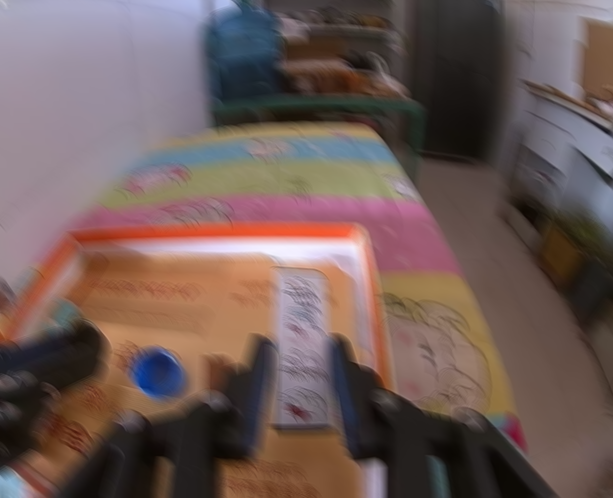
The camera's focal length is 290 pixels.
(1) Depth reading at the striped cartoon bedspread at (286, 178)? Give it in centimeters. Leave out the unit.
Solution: 38.0
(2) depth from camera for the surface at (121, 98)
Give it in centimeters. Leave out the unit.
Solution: 43.7
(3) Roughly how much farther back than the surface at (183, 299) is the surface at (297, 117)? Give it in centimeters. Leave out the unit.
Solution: 146.8
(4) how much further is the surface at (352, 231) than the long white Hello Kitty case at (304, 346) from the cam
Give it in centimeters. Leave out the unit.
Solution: 10.7
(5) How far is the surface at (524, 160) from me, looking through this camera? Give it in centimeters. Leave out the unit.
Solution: 108.0
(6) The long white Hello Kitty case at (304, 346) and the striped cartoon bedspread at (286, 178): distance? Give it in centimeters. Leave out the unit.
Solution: 29.7
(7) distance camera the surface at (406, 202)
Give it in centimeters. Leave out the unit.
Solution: 33.0
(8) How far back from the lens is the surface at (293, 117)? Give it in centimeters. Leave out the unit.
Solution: 167.5
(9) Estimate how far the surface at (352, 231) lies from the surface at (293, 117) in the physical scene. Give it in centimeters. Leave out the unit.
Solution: 167.0
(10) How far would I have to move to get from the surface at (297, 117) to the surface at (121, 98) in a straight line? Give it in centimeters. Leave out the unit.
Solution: 137.7
